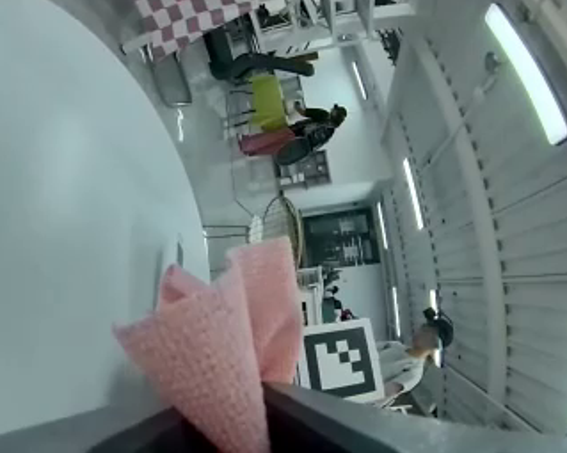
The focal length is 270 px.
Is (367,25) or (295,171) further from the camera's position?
(295,171)

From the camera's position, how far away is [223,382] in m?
0.061

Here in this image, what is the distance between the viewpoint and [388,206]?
434.1 cm

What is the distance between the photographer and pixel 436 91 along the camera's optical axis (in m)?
3.051

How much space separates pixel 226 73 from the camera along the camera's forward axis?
1497 millimetres

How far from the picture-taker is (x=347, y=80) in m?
4.363

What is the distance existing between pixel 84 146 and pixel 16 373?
0.569 feet

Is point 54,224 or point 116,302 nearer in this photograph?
point 54,224

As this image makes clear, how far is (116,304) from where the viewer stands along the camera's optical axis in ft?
0.604

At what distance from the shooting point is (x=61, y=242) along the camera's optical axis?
14.2 cm

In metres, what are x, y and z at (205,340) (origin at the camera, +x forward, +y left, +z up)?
(0.062, 0.019, -0.029)

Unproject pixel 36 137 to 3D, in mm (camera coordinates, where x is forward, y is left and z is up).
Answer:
(132, 162, 65)

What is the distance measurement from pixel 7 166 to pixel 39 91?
68 mm

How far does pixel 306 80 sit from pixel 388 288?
3.677m

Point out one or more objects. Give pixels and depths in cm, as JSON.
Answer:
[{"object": "pink cloth", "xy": [214, 347], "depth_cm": 6.3}]

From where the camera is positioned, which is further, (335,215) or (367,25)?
(335,215)

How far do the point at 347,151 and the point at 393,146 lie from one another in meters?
0.778

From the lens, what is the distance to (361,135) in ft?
14.094
